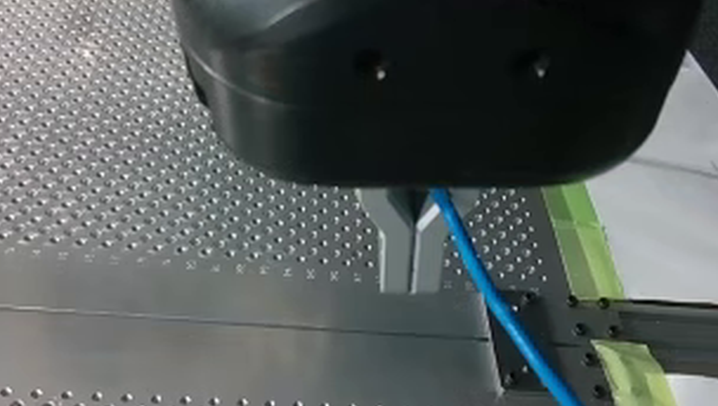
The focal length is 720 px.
Q: Camera-to-spot at x=492, y=208 range?
A: 69.7 cm
Q: Camera-to-spot at x=331, y=326 range?
A: 56.9 cm
Q: Camera-to-spot at x=584, y=395 range?
A: 56.4 cm
Q: Camera-to-green tape at x=579, y=241 range?
A: 68.6 cm
Q: Camera-to-spot at x=187, y=171 range?
A: 66.5 cm
Q: Camera-to-spot at x=43, y=265 range?
A: 56.5 cm
Q: Please compute the straight-line distance between the spot at x=331, y=326 and the green tape at x=579, y=241.
A: 26.7 cm
